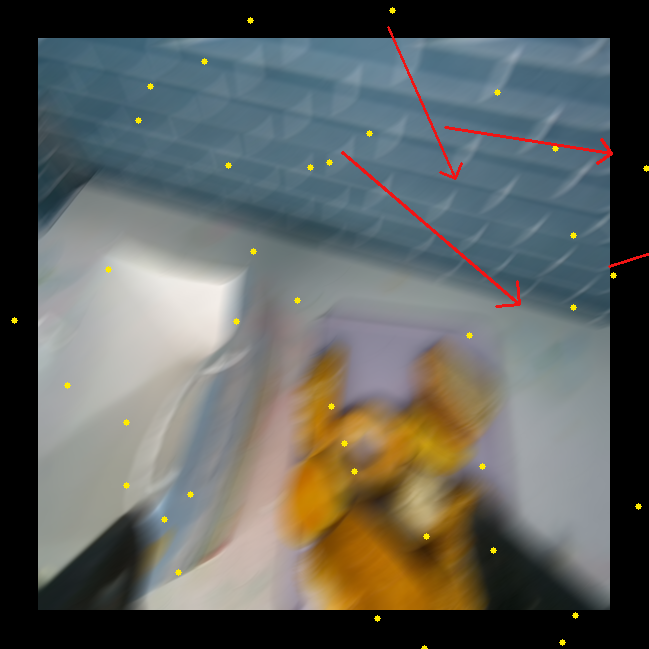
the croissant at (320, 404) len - 13.1 centimetres
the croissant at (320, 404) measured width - 4.6 centimetres
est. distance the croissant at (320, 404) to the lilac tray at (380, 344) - 16.1 centimetres
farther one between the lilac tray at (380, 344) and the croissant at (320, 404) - the lilac tray
